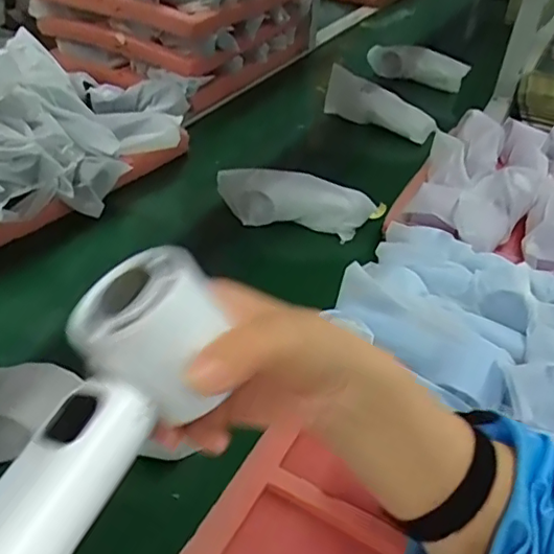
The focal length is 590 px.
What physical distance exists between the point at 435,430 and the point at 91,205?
525 mm

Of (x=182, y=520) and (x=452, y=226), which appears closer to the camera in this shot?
(x=182, y=520)

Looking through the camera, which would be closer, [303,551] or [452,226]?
[303,551]

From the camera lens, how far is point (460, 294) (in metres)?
0.580

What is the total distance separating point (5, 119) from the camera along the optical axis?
25.42 inches

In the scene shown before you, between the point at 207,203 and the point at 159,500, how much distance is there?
599 mm

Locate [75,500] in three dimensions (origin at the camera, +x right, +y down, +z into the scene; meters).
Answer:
(-0.069, 0.076, 0.202)

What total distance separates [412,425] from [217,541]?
183mm

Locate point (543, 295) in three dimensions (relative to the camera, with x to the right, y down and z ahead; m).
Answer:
(0.266, 0.018, 0.588)

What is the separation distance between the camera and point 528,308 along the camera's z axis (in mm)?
555

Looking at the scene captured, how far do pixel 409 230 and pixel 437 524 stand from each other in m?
0.368

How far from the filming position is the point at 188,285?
9.47 inches

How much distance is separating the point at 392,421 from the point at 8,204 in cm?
52.1

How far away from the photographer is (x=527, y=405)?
0.460 metres

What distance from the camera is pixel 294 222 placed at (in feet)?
2.451

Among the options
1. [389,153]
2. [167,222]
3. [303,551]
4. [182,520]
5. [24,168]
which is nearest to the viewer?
[182,520]

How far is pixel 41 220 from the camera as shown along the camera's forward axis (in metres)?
0.708

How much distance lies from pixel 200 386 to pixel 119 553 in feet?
0.553

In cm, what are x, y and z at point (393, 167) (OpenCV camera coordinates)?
(21.4, -20.1, 108.3)

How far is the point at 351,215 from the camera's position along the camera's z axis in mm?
741

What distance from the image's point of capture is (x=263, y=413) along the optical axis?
29.4 cm

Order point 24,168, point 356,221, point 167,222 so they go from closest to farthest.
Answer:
1. point 24,168
2. point 356,221
3. point 167,222

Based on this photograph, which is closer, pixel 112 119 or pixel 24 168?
pixel 24 168
